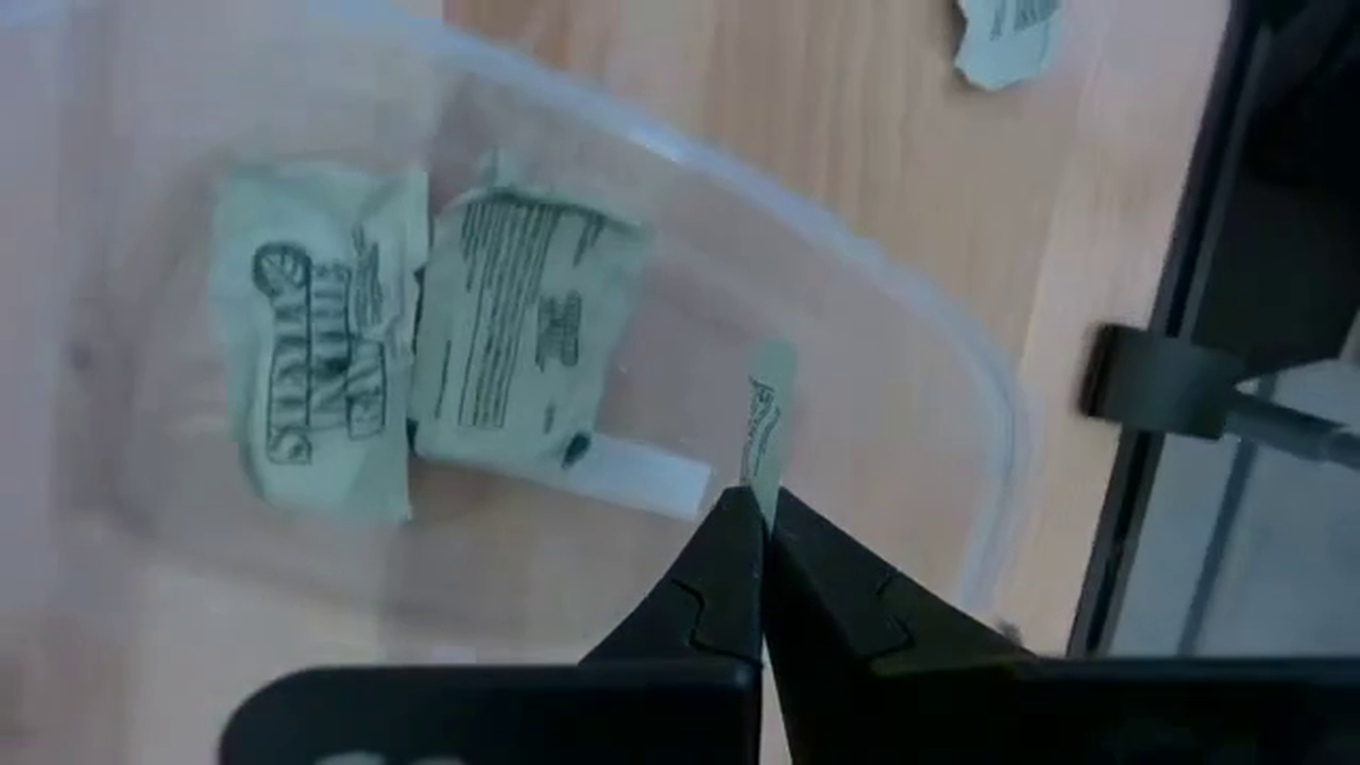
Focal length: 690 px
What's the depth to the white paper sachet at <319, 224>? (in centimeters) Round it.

~10 cm

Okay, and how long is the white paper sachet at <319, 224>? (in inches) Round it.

~2 in

